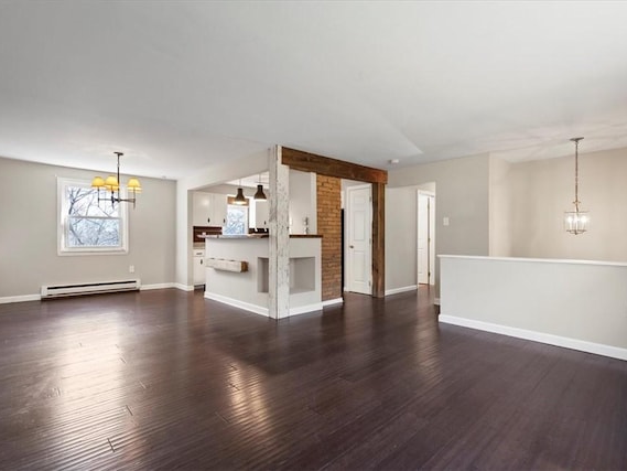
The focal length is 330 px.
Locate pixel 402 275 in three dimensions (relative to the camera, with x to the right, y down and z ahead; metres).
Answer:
(1.87, 0.83, 6.97)

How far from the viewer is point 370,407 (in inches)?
90.3

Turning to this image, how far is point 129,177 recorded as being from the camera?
7053 millimetres

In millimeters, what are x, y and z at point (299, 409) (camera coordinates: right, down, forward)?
(-98, 1187, 2265)

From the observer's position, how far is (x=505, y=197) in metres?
5.58

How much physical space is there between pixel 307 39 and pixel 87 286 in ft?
21.4

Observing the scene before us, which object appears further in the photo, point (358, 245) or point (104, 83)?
point (358, 245)

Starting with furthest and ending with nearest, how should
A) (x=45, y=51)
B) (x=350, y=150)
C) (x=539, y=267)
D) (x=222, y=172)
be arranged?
(x=222, y=172), (x=350, y=150), (x=539, y=267), (x=45, y=51)

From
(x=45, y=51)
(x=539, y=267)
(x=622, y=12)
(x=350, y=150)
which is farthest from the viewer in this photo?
(x=350, y=150)

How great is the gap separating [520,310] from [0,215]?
7.98 m

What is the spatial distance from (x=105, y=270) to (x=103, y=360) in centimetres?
423

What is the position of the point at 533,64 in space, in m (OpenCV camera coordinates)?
(1.63, -1.26, 2.46)

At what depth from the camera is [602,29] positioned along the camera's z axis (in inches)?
80.4

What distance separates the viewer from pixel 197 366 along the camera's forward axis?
9.87 feet

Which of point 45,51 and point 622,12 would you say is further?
point 45,51

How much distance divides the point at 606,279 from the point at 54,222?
27.1 feet

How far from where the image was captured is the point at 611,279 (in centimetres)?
332

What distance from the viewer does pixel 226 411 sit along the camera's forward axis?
2.23 m

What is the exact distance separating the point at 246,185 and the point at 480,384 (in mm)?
6988

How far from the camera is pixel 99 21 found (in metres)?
1.95

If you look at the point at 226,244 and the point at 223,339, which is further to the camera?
the point at 226,244

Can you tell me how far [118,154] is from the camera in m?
5.22

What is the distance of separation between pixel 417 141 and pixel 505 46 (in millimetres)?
2272
